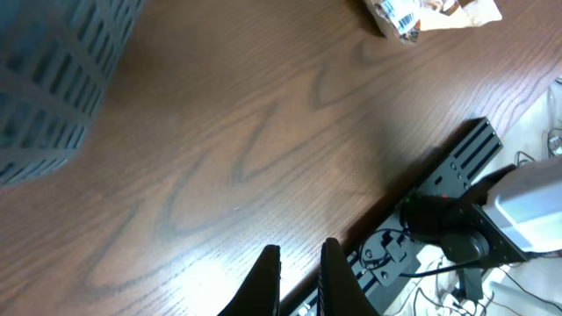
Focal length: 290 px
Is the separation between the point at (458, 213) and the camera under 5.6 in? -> No.
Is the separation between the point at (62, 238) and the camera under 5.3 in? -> No.
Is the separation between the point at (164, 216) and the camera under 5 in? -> No.
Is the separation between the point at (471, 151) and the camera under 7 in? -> No.
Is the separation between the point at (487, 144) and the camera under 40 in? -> Yes.
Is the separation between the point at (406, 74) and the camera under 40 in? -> Yes.
